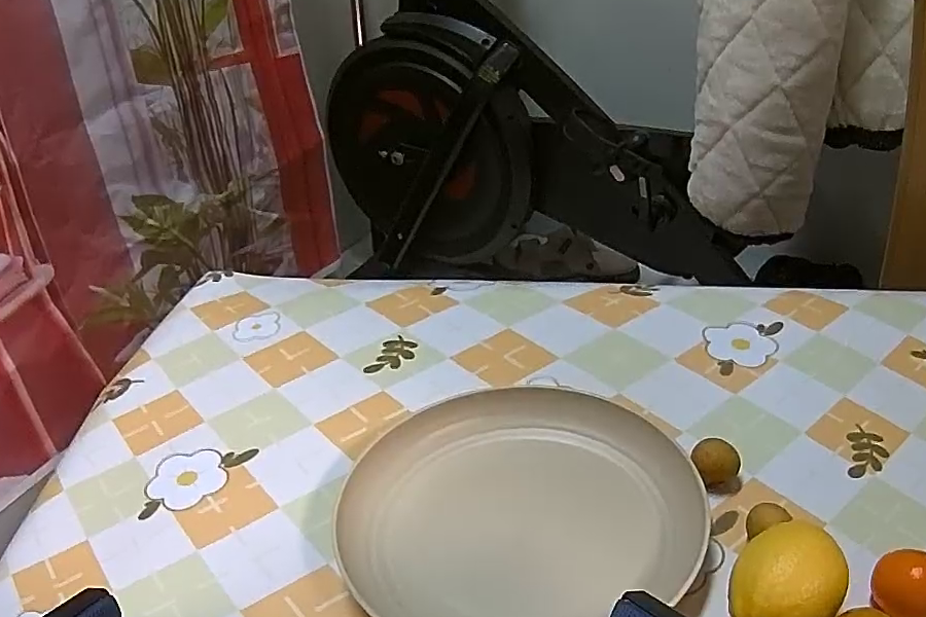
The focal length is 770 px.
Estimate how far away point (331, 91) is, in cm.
142.6
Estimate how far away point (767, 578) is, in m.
0.302
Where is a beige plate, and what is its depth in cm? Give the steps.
Position in the image: (496, 521)
Opposite edges: (334, 528), (708, 528)
Size in pixels = 708 - 334 = 374 px
Physical size: about 19.3 cm
Depth = focal length * physical size / size in pixels = 770 * 19.3 / 374 = 39.7 cm
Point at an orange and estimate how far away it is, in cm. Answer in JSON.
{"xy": [907, 582], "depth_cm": 29.4}
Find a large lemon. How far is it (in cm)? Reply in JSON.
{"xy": [788, 586], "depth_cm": 29.6}
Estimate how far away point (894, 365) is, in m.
0.449
